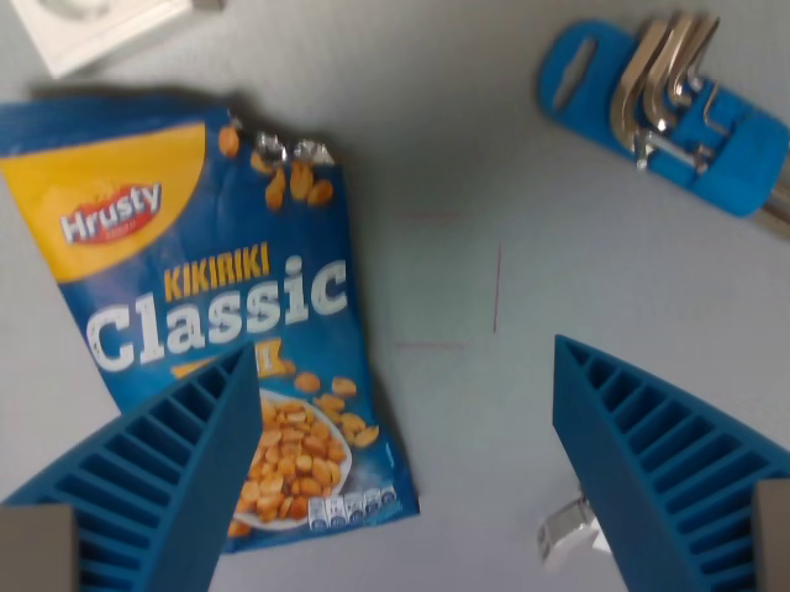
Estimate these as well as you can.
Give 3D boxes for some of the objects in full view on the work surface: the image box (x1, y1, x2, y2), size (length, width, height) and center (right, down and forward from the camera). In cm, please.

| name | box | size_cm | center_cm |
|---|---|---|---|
| shiny metal part | [643, 14, 696, 132] | [4.7, 1.6, 1.6] | [11.6, -9.7, 32.3] |
| shiny metal part | [634, 128, 712, 174] | [3.6, 1.3, 4.0] | [11.7, -6.3, 32.3] |
| shiny metal part | [610, 20, 668, 153] | [5.2, 1.4, 1.5] | [10.2, -9.2, 32.5] |
| shiny metal part | [537, 497, 597, 570] | [3.8, 1.5, 2.0] | [9.1, 12.6, 40.2] |

